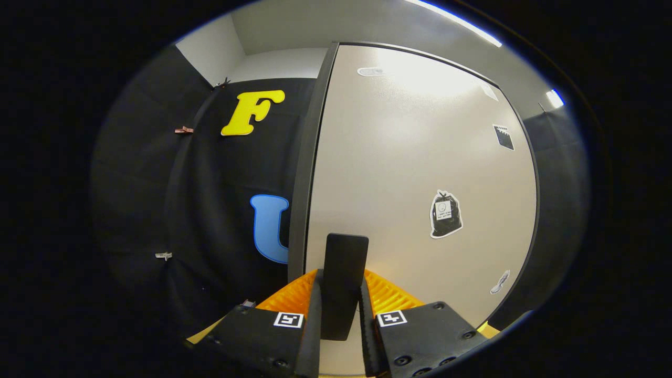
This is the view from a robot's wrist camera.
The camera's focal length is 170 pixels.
[request] What distance is the pale cabinet door @ [420, 173] from the camera at?
[reply] The pale cabinet door @ [420, 173] sits about 176 mm away.
